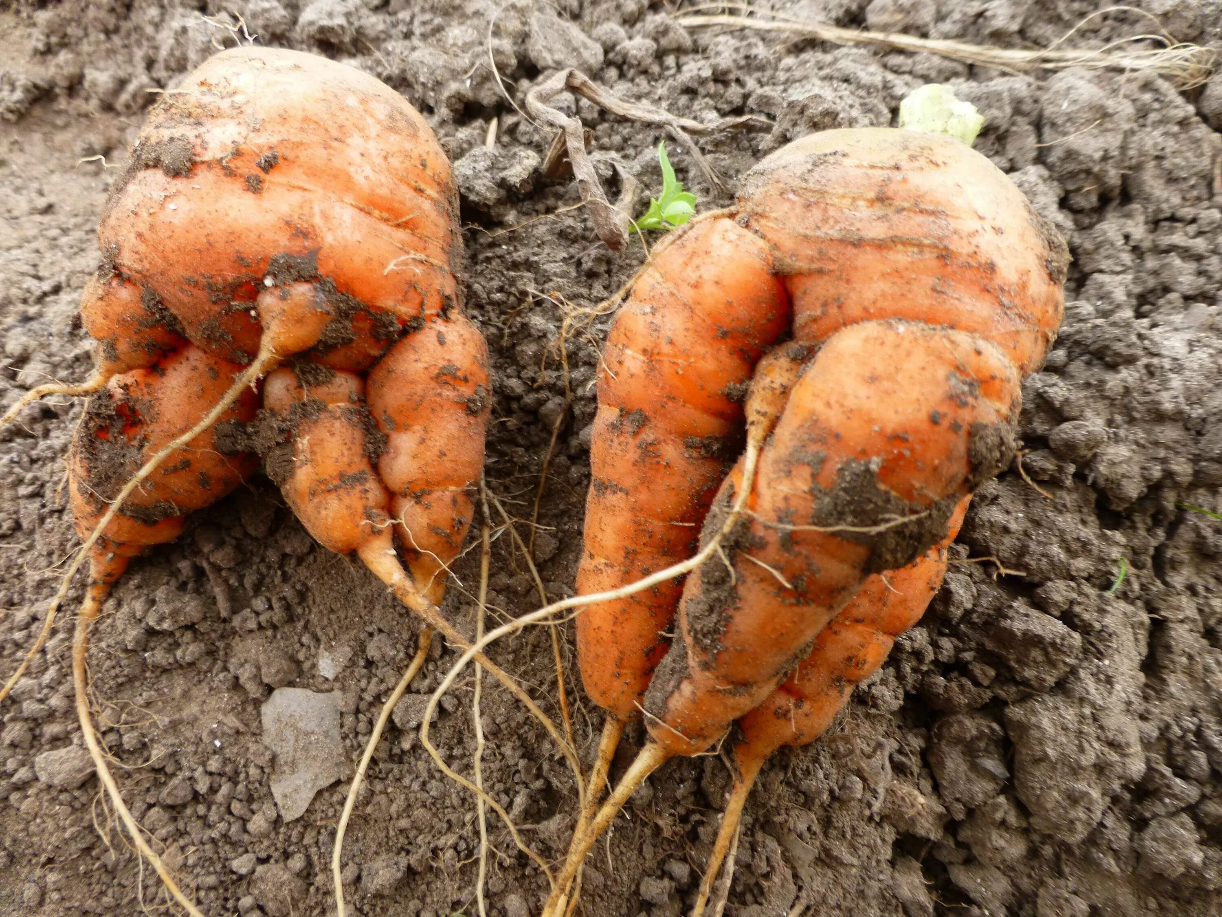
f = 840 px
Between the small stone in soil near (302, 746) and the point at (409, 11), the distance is 19 cm.
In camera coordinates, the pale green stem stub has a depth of 20 cm.
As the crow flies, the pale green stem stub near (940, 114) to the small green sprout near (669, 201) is 7 cm.
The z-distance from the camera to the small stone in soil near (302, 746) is 18 cm.
